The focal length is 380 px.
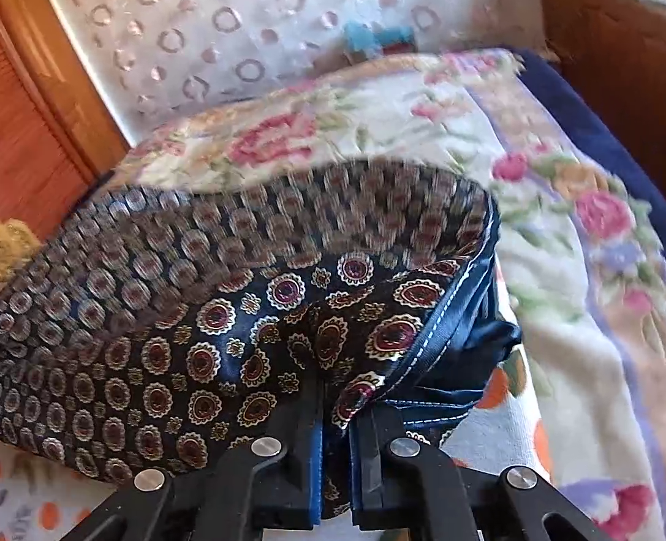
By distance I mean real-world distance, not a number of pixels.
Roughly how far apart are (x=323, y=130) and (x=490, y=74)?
531 mm

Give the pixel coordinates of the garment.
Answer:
(225,314)

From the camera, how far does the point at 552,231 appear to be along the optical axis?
54.0 cm

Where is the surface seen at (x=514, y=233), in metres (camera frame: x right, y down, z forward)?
(0.287, -0.060, 0.564)

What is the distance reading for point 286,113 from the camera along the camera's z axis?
3.539ft

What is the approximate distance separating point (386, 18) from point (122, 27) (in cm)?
136.6

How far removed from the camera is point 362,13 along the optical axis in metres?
1.528

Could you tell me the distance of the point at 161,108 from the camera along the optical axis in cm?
191.7

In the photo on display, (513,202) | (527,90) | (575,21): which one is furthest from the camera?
(575,21)

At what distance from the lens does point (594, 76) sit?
45.26 inches

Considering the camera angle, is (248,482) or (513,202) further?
(513,202)

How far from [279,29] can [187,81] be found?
0.581m

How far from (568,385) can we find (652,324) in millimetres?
155

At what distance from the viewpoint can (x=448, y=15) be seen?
1461 mm

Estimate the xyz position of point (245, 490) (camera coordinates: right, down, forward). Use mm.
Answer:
(-17, 41, 63)

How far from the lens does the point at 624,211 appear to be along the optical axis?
1.675ft

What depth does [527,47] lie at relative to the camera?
150.4 cm

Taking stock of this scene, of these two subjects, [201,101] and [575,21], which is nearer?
[575,21]
